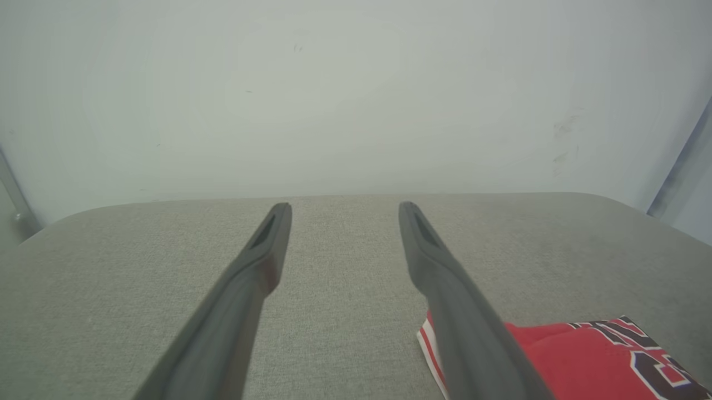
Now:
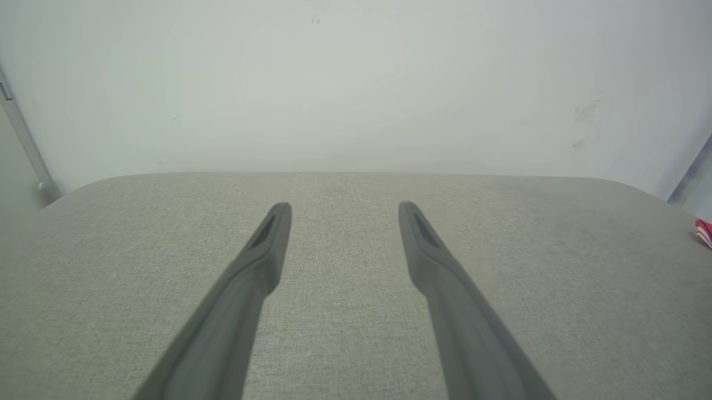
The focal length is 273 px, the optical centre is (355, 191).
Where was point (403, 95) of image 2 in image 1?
[386, 117]
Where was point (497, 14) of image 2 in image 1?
[474, 39]
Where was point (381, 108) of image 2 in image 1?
[365, 130]
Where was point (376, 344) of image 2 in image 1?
[361, 385]
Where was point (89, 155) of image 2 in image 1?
[69, 185]
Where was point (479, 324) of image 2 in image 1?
on the gripper
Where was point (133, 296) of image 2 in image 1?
[108, 343]
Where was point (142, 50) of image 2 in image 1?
[123, 79]
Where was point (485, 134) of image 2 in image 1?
[469, 152]
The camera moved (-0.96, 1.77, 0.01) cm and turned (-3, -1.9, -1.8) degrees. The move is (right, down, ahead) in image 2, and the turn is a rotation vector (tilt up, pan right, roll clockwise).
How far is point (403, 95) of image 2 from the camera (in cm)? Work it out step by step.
In image 1: (386, 117)
Lens distortion: small
Without the rotation = (386, 117) rotated by (3, 1.9, 1.8) degrees = (398, 102)
Shift in y = 102 - 95 = 7 px, too small to triangulate
Estimated depth ≈ 64.0 cm
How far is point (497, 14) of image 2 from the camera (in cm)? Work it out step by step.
In image 1: (474, 39)
Lens distortion: small
Without the rotation = (474, 39) rotated by (3, 1.9, 1.8) degrees = (494, 21)
Shift in y = 21 - 14 = 7 px, too small to triangulate
Estimated depth ≈ 57.8 cm
